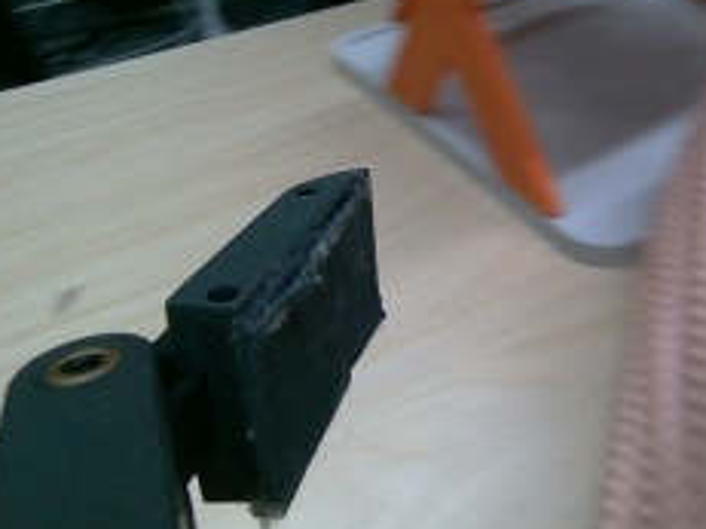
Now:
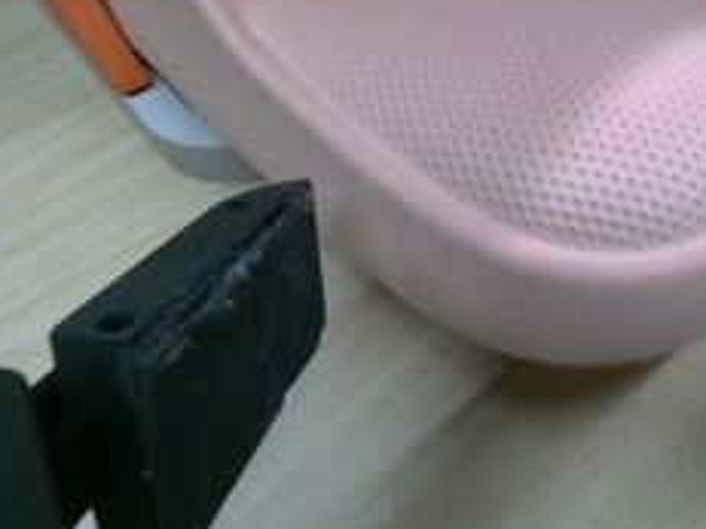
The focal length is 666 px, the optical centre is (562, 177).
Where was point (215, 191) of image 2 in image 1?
[594, 273]
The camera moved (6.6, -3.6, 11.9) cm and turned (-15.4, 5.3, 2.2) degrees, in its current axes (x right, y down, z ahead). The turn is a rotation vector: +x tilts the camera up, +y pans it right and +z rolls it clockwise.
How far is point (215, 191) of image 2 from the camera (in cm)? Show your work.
In image 1: (594, 273)
Lens distortion: small
With the camera's turn undone = (594, 273) rotated by (15.4, -5.3, -2.2) degrees = (532, 93)
Parallax in x = 532 - 215 = 317 px
Pixels from centre = 532 - 562 = -30 px
Depth = (focal length * move right - pixels from centre * move ahead) / parallax = (666 * 6.6 - (-30) * 11.9) / 317 = (4395.6 - (-357)) / 317 = 4752.6 / 317 = 15.0 cm
